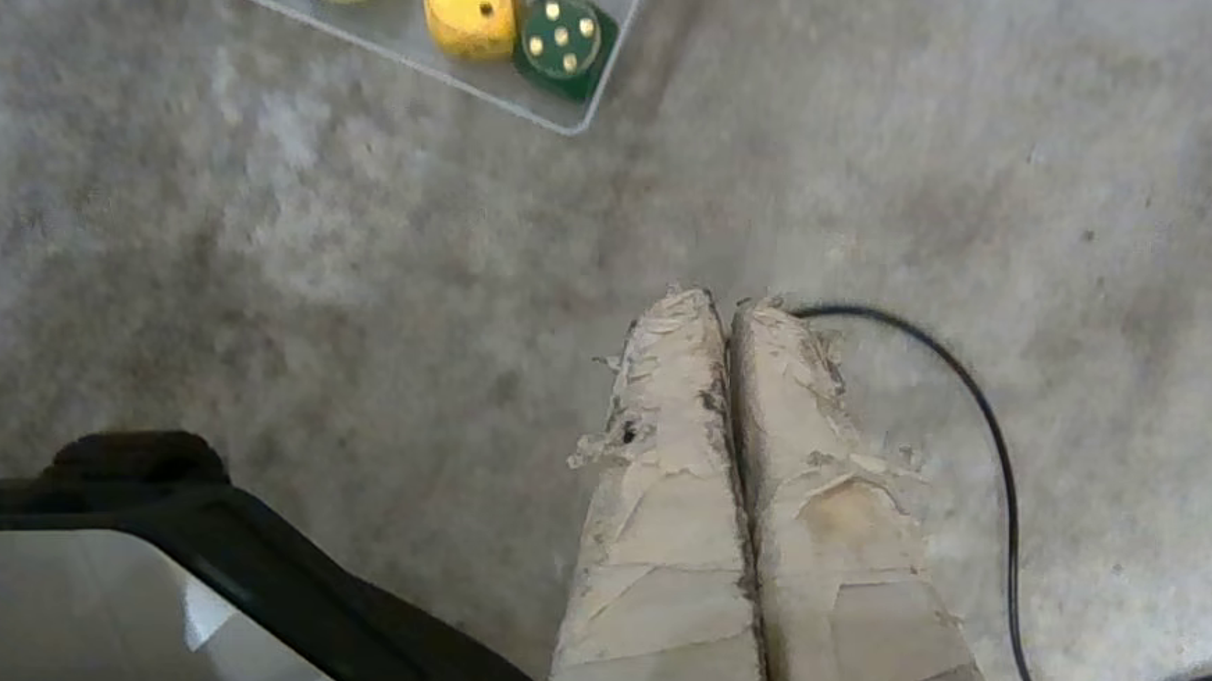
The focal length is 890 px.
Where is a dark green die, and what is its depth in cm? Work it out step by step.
Pixel: (566, 39)
Endpoints: (522, 23), (607, 62)
Size in the image = sqrt((607 - 522)^2 + (62 - 23)^2) = 94 px
True size: about 5.2 cm
Distance from the camera = focal length * true size / size in the image = 890 * 5.2 / 94 = 49.2 cm
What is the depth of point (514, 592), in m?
0.594
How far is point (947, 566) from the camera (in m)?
0.579
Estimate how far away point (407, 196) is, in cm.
57.2
